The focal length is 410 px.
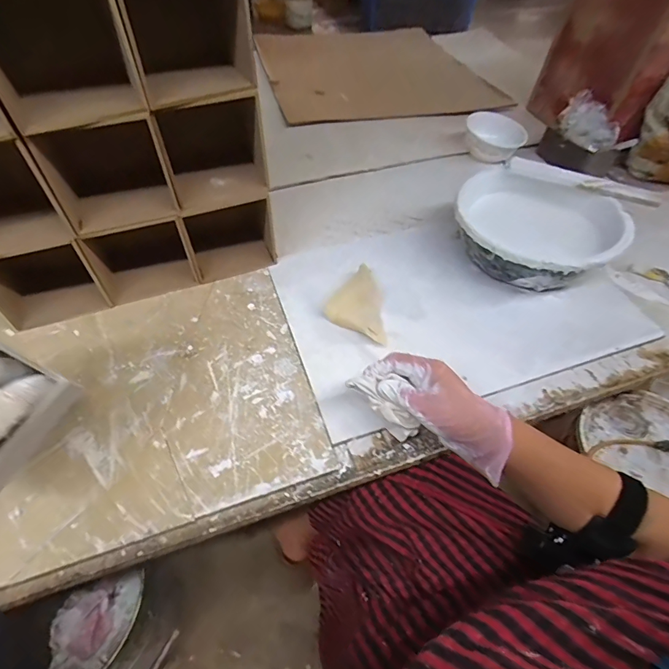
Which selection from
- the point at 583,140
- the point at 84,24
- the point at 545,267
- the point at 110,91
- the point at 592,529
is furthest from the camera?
the point at 583,140

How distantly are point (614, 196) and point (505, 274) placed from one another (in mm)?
198

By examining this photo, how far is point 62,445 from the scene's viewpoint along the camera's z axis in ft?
1.37

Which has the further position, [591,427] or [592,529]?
[591,427]

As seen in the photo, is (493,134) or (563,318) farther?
(493,134)

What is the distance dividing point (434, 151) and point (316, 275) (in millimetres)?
432

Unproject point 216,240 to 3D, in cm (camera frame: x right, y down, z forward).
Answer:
(-17.0, -13.7, 59.0)

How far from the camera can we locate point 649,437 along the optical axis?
0.87 meters

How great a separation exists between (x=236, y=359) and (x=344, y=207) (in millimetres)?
335

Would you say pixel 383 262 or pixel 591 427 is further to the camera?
pixel 591 427

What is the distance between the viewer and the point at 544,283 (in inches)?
21.22

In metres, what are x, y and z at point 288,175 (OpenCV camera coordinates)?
(-0.087, -0.302, 0.776)

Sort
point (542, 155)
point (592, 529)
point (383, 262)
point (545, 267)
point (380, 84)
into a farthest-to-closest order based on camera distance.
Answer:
point (380, 84) > point (542, 155) > point (383, 262) > point (545, 267) > point (592, 529)

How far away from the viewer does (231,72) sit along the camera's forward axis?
47.0 cm

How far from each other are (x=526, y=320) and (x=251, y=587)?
0.84m

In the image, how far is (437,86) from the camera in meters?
1.13

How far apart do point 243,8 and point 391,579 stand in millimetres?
608

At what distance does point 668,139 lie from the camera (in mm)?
736

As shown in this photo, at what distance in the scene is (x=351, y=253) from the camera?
2.007 feet

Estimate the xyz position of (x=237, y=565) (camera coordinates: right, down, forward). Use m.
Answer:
(-0.226, 0.540, 0.952)

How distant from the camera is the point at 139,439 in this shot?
0.42 metres

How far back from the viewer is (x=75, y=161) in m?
0.46

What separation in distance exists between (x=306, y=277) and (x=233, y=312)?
0.11 m
